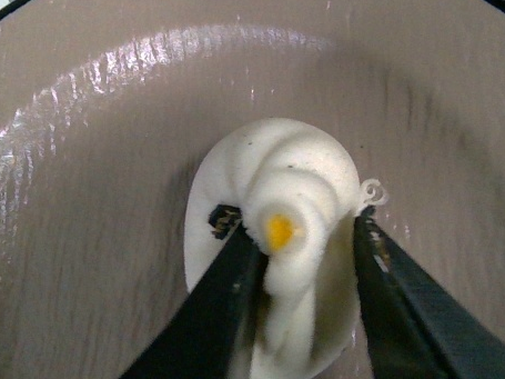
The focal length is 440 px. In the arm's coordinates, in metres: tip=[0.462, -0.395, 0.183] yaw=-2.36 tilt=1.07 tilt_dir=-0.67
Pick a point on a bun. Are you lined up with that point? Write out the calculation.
Bun: pixel (283, 196)
Spot straight below the gripper: (299, 229)
Offset right in the image ≈ -0.001 m
Offset up in the image ≈ -0.001 m
Image right, in the arm's axes = (cos(yaw), sin(yaw)) = (cos(-2.36), sin(-2.36)) = (-0.710, -0.704)
Image up, in the arm's axes = (-sin(yaw), cos(yaw)) = (0.704, -0.710)
Move = offset right × image right + offset up × image up = -0.001 × (-0.710, -0.704) + (-0.001) × (0.704, -0.710) = (0.000, 0.001) m
New position = tip + move = (0.462, -0.395) + (0.000, 0.001) = (0.462, -0.394) m
Distance to move = √(0.000² + 0.001²) = 0.001 m
Lined up (within 0.02 m)? 0.001 < 0.02, so yes
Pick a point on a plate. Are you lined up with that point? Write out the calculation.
Plate: pixel (73, 141)
Spot straight below the gripper: (299, 229)
Offset right in the image ≈ -0.075 m
Offset up in the image ≈ 0.039 m
Image right, in the arm's axes = (cos(yaw), sin(yaw)) = (cos(-2.36), sin(-2.36)) = (-0.710, -0.704)
Image up, in the arm's axes = (-sin(yaw), cos(yaw)) = (0.704, -0.710)
Move = offset right × image right + offset up × image up = -0.075 × (-0.710, -0.704) + 0.039 × (0.704, -0.710) = (0.081, 0.025) m
New position = tip + move = (0.462, -0.395) + (0.081, 0.025) = (0.543, -0.370) m
Distance to move = √(0.081² + 0.025²) = 0.085 m
Lined up (within 0.02 m)? 0.085 ≥ 0.02, so no
